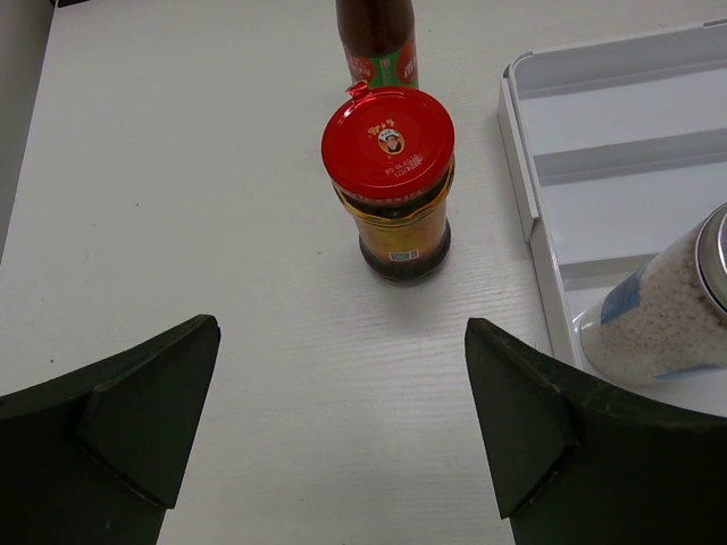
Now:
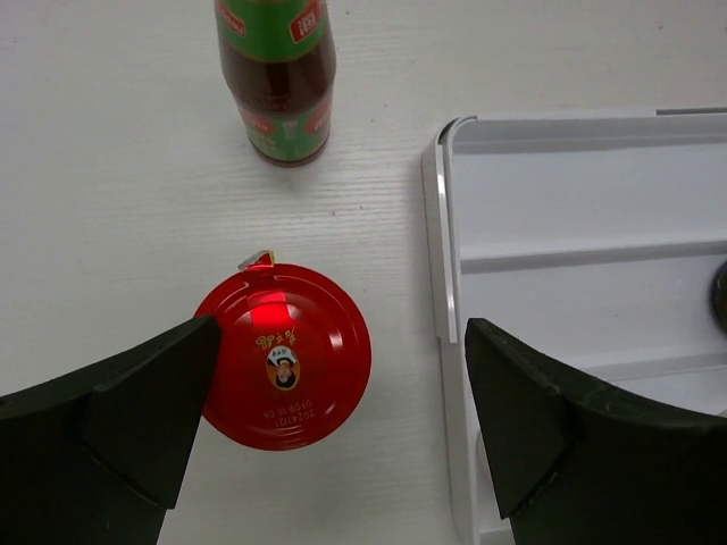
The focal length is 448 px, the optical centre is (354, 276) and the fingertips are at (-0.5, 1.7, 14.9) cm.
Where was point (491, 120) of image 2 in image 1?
[545, 53]
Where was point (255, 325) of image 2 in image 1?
[364, 123]
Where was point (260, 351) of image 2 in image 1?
[372, 136]
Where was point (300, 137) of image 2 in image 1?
[393, 77]
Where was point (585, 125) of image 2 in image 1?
[635, 50]
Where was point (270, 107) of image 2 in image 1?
[369, 40]
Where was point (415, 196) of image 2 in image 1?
[495, 140]
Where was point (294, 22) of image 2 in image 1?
out of view
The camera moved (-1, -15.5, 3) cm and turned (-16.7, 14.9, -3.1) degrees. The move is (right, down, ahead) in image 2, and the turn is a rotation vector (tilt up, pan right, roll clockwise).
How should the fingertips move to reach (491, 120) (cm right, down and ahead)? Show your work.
In image 1: (545, 53)
Lens distortion: small
With the camera's turn undone = (545, 53) rotated by (16.7, -14.9, 3.1) degrees = (459, -103)
Parallax in y = -103 - 120 = -223 px
Pixels from centre = -103 - 276 = -379 px
Depth = (focal length * move down - pixels from centre * move ahead) / parallax = (448 * (-15.5) - (-379) * 3) / (-223) = (-6944 - (-1137)) / (-223) = -5807 / (-223) = 26.0 cm
Right of the camera = (x - centre x) * depth / focal length = (491 - 354) * 26.0 / 448 = 8.0 cm
Down from the camera = (y - centre y) * depth / focal length = (120 - 276) * 26.0 / 448 = -9.1 cm
From the fingertips = (right, down, depth) - fingertips = (8.0, -9.1, 26.0) - (-0.5, 1.7, 14.9) = (8.5, -10.8, 11.1) cm
Between the fingers? no
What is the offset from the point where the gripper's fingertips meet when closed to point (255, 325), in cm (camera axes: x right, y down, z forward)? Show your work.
In image 1: (364, 123)
Lens distortion: small
With the camera's turn undone = (364, 123) rotated by (16.7, -14.9, 3.1) degrees = (250, -55)
Parallax in y = -55 - 325 = -380 px
Pixels from centre = -55 - 276 = -331 px
Depth = (focal length * move down - pixels from centre * move ahead) / parallax = (448 * (-15.5) - (-331) * 3) / (-380) = (-6944 - (-993)) / (-380) = -5951 / (-380) = 15.7 cm
Right of the camera = (x - centre x) * depth / focal length = (255 - 354) * 15.7 / 448 = -3.5 cm
Down from the camera = (y - centre y) * depth / focal length = (325 - 276) * 15.7 / 448 = 1.7 cm
From the fingertips = (right, down, depth) - fingertips = (-3.5, 1.7, 15.7) - (-0.5, 1.7, 14.9) = (-3.0, 0.0, 0.8) cm
Between the fingers? maybe
